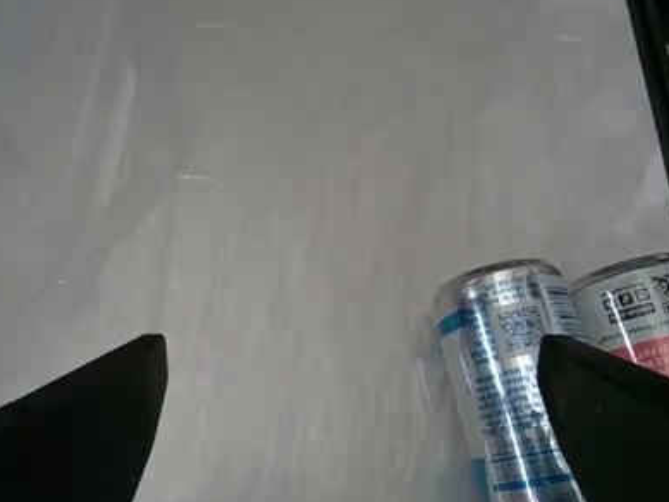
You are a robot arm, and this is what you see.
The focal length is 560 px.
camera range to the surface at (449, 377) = 22.1 cm
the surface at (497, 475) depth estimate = 19.4 cm
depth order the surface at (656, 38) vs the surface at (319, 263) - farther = The surface at (656, 38)
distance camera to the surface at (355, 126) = 29.7 cm
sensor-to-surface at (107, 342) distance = 23.2 cm
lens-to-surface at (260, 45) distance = 31.4 cm
